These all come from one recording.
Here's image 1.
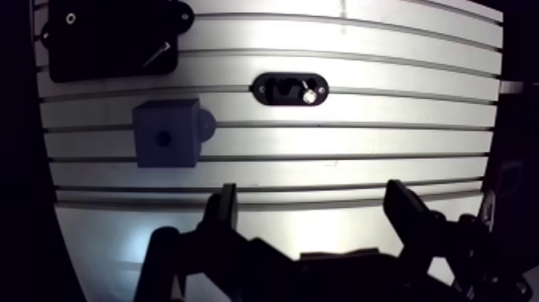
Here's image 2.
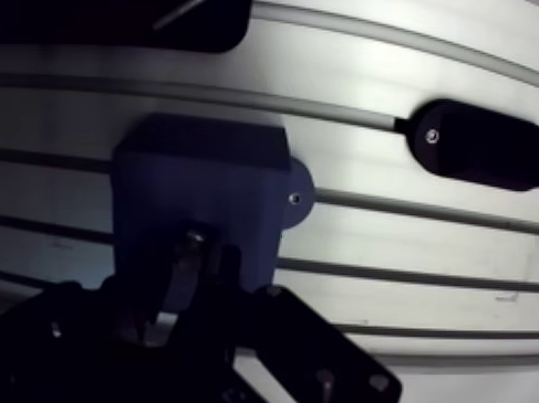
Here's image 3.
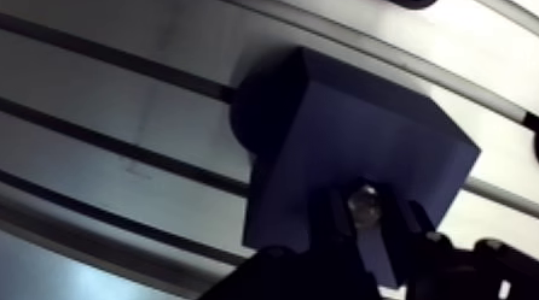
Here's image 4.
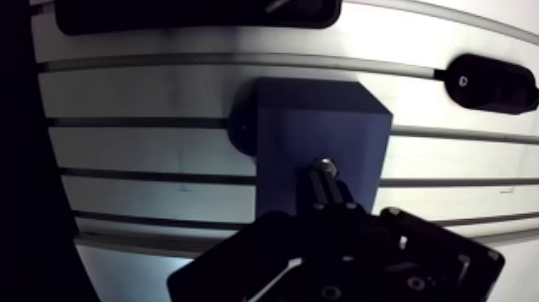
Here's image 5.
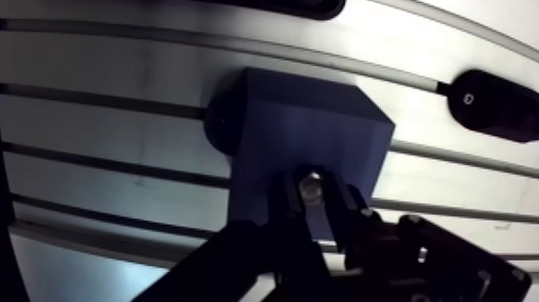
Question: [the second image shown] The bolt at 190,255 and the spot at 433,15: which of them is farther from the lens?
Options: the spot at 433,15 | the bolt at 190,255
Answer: the spot at 433,15

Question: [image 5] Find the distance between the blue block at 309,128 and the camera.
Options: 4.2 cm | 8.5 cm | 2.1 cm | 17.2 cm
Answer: 17.2 cm

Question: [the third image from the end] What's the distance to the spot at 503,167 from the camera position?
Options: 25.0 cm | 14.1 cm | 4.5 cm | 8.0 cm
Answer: 25.0 cm

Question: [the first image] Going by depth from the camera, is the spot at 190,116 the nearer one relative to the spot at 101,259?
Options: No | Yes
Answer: Yes

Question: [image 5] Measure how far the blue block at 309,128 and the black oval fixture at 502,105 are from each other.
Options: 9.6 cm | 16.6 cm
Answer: 16.6 cm

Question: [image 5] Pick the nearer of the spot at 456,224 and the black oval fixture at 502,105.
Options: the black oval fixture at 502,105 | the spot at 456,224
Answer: the black oval fixture at 502,105

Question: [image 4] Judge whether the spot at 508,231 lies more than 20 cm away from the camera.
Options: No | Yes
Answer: Yes

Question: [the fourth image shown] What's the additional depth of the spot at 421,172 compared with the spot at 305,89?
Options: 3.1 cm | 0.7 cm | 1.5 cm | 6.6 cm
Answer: 6.6 cm

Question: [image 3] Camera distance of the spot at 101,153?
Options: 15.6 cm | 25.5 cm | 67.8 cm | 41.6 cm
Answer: 25.5 cm

